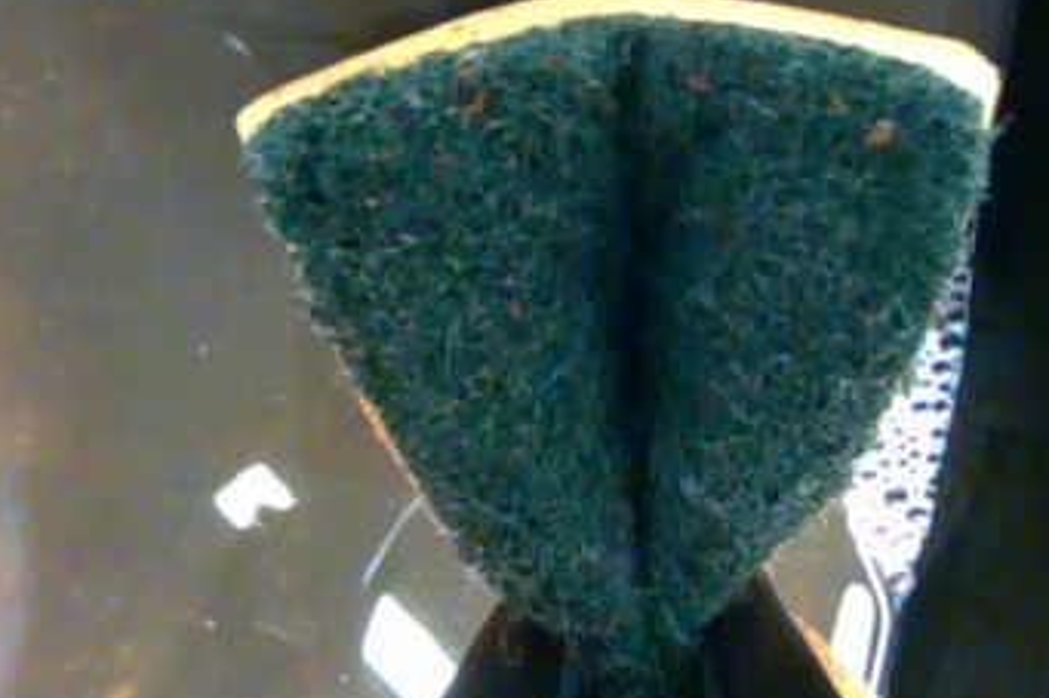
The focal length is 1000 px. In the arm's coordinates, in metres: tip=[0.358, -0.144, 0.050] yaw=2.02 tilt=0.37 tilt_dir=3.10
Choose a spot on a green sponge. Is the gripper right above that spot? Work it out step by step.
Green sponge: at (635, 367)
Spot straight below the gripper: (628, 570)
Gap right in the picture ≈ -0.003 m
Gap up in the picture ≈ 0.025 m
Picture right, in the arm's axes = (cos(yaw), sin(yaw)) = (cos(2.02), sin(2.02)) = (-0.434, 0.901)
Picture up, in the arm's axes = (-sin(yaw), cos(yaw)) = (-0.901, -0.434)
Move = gap right × picture right + gap up × picture up = -0.003 × (-0.434, 0.901) + 0.025 × (-0.901, -0.434) = (-0.021, -0.014) m
Target = tip + move = (0.358, -0.144) + (-0.021, -0.014) = (0.337, -0.158) m
Length of the move = √((-0.021)² + (-0.014)²) = 0.025 m
Lined up (within 0.02 m)? 0.025 ≥ 0.02, so no
